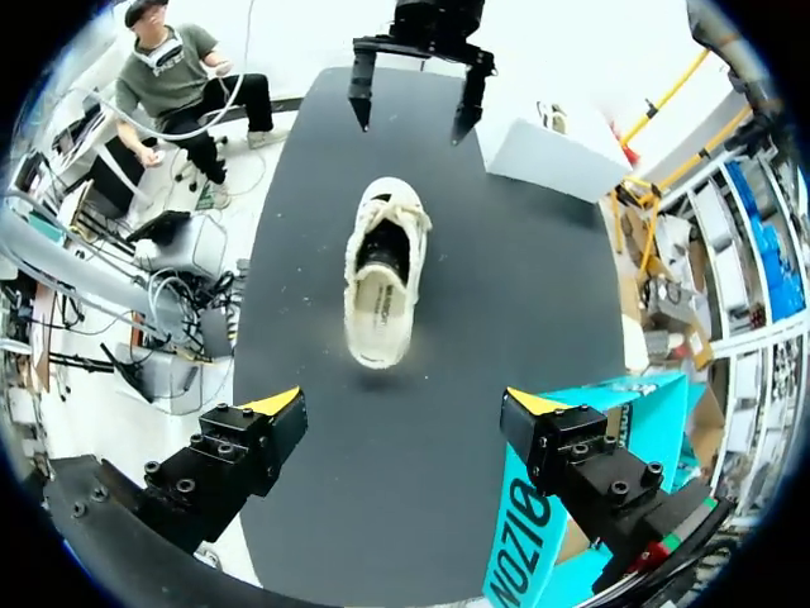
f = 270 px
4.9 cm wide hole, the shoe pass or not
No.

